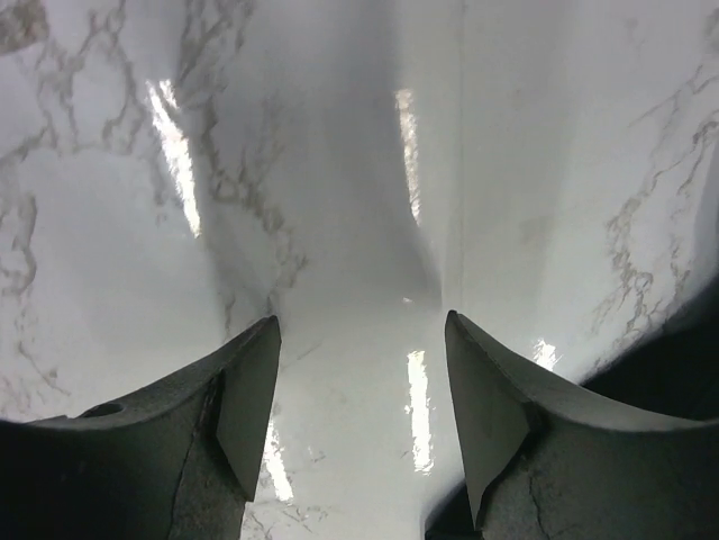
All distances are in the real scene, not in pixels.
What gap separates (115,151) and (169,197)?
1.8 centimetres

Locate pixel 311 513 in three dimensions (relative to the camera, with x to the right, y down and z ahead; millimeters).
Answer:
(-25, 112, 203)

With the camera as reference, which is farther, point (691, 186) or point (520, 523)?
point (691, 186)

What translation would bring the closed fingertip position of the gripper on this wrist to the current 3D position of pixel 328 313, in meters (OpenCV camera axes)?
(-0.011, -0.004, 0.004)

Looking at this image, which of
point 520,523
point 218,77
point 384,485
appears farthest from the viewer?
point 384,485

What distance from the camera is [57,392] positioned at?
0.15m

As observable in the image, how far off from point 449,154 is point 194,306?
0.311 feet

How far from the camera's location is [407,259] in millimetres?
149

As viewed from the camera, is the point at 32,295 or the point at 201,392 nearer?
the point at 201,392

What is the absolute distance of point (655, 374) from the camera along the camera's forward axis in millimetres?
183

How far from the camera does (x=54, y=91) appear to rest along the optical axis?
11.0 centimetres

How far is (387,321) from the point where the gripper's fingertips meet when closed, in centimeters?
1.4

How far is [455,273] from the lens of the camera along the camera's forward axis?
15.4cm

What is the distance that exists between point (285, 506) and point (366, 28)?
0.632 ft

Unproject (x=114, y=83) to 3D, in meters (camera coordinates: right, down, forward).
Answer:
(-0.064, -0.048, 0.111)

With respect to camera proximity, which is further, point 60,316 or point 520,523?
point 60,316

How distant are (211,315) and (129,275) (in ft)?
0.09

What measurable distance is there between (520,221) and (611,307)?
6.1 cm

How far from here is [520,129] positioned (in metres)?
0.13

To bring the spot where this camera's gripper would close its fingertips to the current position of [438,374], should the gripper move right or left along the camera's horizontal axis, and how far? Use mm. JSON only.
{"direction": "right", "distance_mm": 31}

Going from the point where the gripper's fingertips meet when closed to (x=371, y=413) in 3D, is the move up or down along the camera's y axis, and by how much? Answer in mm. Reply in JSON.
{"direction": "down", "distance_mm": 39}

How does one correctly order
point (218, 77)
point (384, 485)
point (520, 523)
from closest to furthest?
point (520, 523) < point (218, 77) < point (384, 485)

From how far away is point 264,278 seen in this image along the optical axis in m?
0.14

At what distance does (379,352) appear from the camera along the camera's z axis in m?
0.17

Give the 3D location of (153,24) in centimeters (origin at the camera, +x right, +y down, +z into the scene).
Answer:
(-5.2, -6.1, 10.7)

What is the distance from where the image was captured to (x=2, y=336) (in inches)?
5.43

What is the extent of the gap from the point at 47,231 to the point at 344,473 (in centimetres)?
14.6
